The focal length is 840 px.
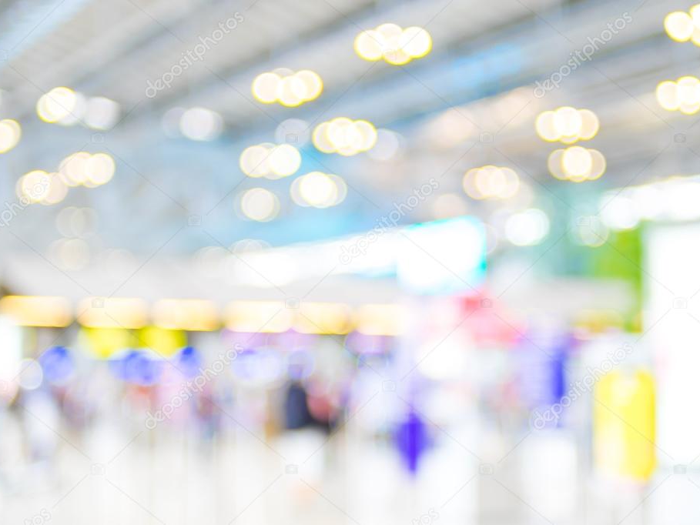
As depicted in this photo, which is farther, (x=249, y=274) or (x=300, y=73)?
(x=249, y=274)

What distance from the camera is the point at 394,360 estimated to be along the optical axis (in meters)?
14.5

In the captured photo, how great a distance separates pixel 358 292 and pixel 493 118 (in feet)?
11.5

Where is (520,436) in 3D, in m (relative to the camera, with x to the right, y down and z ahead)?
(2.04, 2.07, 9.99)

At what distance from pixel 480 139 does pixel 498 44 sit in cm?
297

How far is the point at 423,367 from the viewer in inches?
245

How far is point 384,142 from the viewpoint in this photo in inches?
580

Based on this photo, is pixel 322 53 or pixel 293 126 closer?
pixel 322 53

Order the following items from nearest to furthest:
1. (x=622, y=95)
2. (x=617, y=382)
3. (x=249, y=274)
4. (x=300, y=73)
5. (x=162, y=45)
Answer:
(x=617, y=382), (x=300, y=73), (x=162, y=45), (x=622, y=95), (x=249, y=274)

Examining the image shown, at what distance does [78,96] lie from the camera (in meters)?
12.4

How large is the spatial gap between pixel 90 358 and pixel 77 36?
410 centimetres

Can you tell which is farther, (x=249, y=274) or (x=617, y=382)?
(x=249, y=274)

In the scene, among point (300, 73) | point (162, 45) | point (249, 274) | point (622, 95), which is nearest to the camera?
point (300, 73)

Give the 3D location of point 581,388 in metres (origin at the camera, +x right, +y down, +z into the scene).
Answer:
(1.63, 0.88, 5.89)

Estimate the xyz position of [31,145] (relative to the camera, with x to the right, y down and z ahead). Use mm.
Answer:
(-5700, -2091, 15008)

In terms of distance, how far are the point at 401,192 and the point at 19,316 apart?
24.4 ft

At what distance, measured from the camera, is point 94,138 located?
15.1 m

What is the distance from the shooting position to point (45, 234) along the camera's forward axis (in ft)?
84.5

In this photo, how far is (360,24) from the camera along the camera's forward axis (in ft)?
31.1

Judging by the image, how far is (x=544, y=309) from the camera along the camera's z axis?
12.6 meters

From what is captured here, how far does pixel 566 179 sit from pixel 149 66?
34.1ft

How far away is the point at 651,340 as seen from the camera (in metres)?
6.03

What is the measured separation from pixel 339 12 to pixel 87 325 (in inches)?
214
